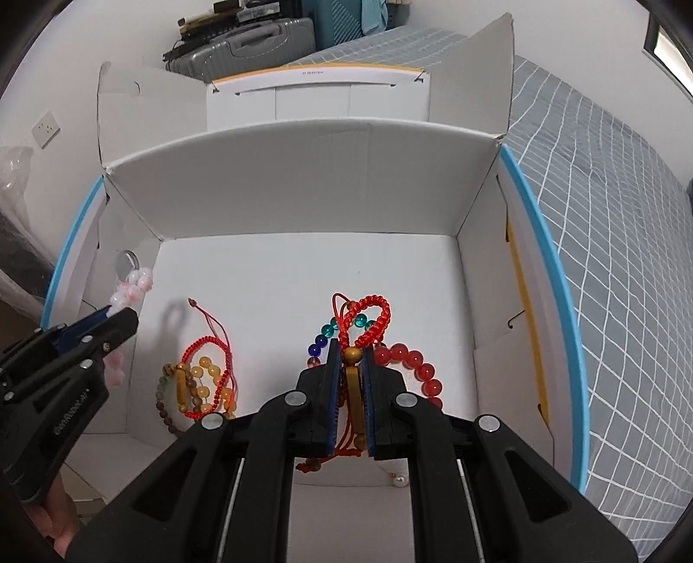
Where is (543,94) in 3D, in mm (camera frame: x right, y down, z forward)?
(589, -584, 510)

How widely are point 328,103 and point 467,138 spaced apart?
0.852 feet

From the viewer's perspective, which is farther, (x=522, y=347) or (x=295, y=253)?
(x=295, y=253)

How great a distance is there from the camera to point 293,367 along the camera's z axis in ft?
0.648

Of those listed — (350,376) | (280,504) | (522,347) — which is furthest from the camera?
(522,347)

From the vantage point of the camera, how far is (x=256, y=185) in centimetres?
19.4

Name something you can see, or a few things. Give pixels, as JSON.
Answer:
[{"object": "red cord bracelet", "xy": [364, 321]}]

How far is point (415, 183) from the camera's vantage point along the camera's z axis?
0.632 feet

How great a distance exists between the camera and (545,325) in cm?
11.1

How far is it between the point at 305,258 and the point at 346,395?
15.7 centimetres

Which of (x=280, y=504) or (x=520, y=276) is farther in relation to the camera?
(x=520, y=276)

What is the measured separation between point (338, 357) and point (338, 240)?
16.2 centimetres

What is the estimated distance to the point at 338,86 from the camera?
1.009ft

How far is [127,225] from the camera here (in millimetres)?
191

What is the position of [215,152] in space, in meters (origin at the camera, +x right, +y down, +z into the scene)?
(-0.101, -0.095, 0.160)

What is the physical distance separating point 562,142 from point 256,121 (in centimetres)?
63.3

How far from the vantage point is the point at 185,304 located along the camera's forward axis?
21.9 cm

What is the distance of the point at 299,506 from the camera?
0.487ft
